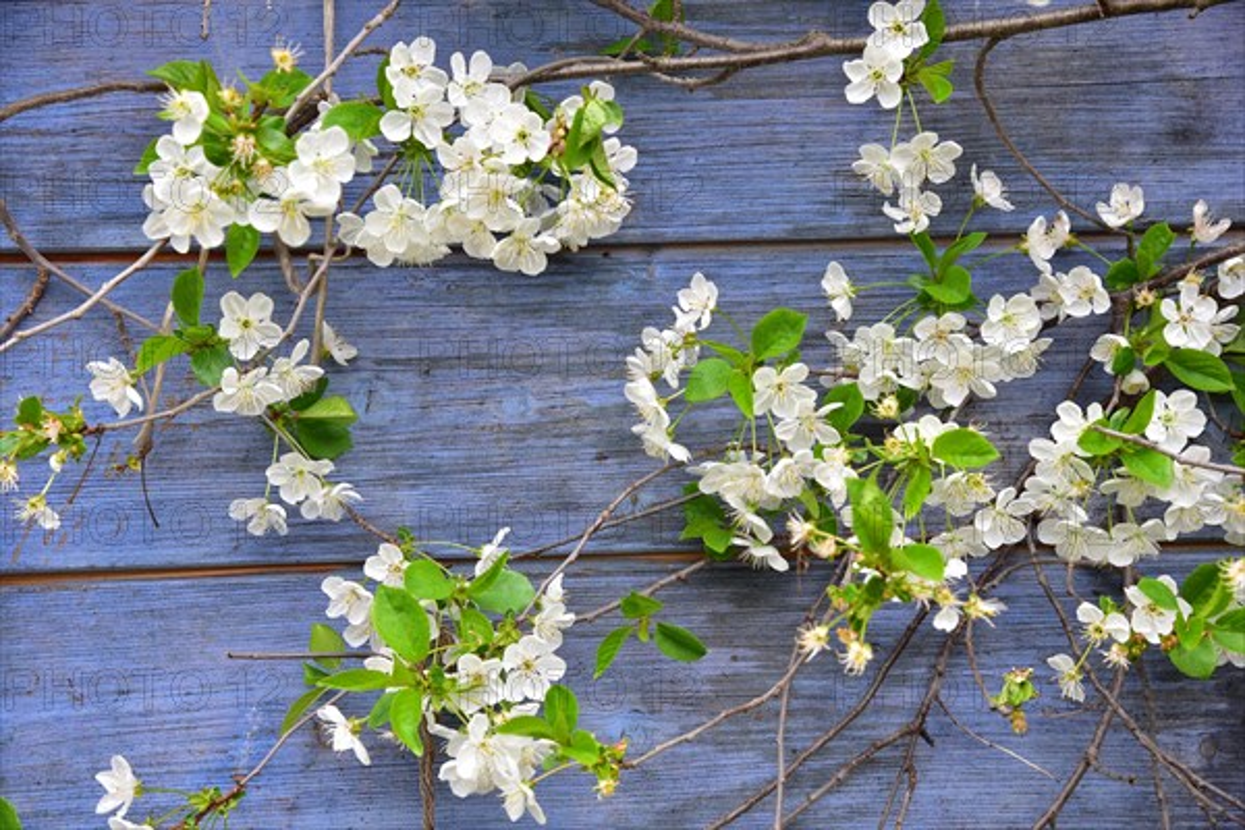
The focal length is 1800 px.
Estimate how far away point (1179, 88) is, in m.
0.888
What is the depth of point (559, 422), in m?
0.881
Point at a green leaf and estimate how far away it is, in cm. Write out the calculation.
Location: (401, 623)
Endpoints: (380, 586), (422, 658)
Size in the image = sqrt((422 - 380)**2 + (658 - 586)**2) = 83 px
Real size ~ 3.6 cm
Depth = focal length * real size / size in the image = 1800 * 3.6 / 83 = 78.1 cm
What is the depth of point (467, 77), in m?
0.796
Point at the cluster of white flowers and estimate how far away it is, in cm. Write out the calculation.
Location: (422, 133)
Endpoints: (152, 175), (633, 162)
Size in the image = sqrt((633 - 152)**2 + (175 - 162)**2) = 481 px
Real size ~ 21.2 cm
Depth = focal length * real size / size in the image = 1800 * 21.2 / 481 = 79.3 cm
